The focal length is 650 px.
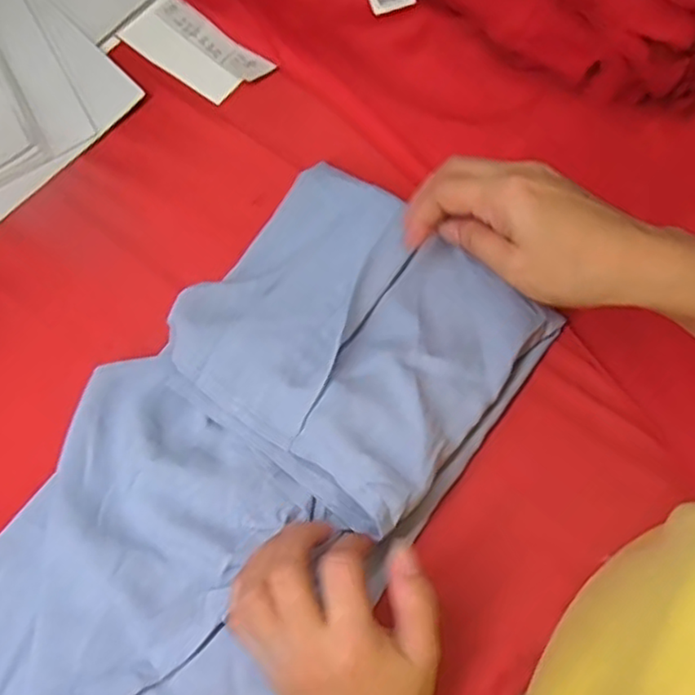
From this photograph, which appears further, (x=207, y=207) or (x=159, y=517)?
(x=207, y=207)

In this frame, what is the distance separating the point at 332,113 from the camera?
1.571 ft

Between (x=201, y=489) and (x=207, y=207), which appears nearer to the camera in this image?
(x=201, y=489)

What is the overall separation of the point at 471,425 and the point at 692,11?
28.1 cm

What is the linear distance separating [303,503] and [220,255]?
0.609ft

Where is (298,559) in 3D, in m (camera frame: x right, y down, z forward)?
(-0.023, 0.102, 0.311)

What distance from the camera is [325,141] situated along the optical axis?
0.473m

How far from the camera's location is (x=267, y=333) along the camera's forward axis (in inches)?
16.09

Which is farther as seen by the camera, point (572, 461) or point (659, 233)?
point (572, 461)

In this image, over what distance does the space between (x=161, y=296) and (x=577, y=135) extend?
31.3 centimetres

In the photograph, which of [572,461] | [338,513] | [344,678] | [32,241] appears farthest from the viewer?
[32,241]

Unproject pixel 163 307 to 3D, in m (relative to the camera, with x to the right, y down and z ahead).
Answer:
(-0.124, -0.027, 0.442)

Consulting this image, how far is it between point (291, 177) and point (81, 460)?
236mm

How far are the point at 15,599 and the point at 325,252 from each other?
28.3 centimetres

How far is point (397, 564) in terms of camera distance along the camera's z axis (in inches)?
12.26

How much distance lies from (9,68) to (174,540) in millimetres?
373

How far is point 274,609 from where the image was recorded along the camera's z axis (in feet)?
1.004

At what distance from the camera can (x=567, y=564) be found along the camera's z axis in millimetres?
391

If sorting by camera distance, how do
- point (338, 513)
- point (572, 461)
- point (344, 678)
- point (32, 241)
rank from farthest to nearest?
point (32, 241) > point (572, 461) > point (338, 513) > point (344, 678)

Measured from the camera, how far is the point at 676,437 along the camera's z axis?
1.346 ft

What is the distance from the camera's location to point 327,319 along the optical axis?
415mm

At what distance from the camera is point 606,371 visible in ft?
1.394

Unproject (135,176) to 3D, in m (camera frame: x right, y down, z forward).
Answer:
(-0.152, -0.122, 0.473)
